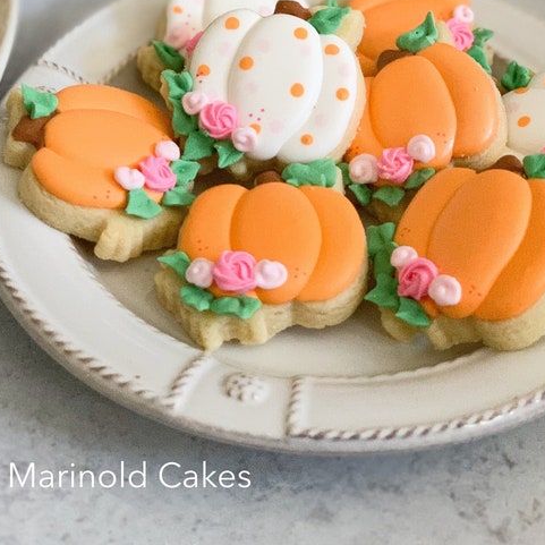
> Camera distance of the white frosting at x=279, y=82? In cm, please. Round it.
50 centimetres
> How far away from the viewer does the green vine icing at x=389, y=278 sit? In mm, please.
472 millimetres
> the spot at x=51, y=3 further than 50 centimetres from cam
yes
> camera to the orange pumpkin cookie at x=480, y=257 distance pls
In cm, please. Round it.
46 centimetres
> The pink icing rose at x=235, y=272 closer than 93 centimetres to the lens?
yes
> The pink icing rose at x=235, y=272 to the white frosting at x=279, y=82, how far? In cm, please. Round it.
8 centimetres
